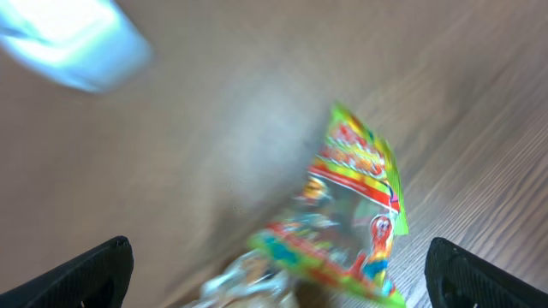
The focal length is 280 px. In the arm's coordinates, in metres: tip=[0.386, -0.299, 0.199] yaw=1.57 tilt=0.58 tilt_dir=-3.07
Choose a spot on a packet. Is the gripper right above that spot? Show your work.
Packet: at (328, 239)
Where the gripper would land: (282, 212)
Offset right in the picture ≈ 0.041 m
Offset up in the picture ≈ -0.021 m
Picture right, in the arm's axes = (cos(yaw), sin(yaw)) = (cos(1.57), sin(1.57)) = (0.001, 1.000)
Picture up, in the arm's axes = (-sin(yaw), cos(yaw)) = (-1.000, 0.001)
Move = offset right · picture right + offset up · picture up = 0.041 · (0.001, 1.000) + (-0.021) · (-1.000, 0.001) = (0.021, 0.041) m
Target = tip + move = (0.386, -0.299) + (0.021, 0.041) = (0.407, -0.258) m
Distance to move = √(0.021² + 0.041²) = 0.046 m
Lined up (within 0.02 m)? 0.046 ≥ 0.02, so no
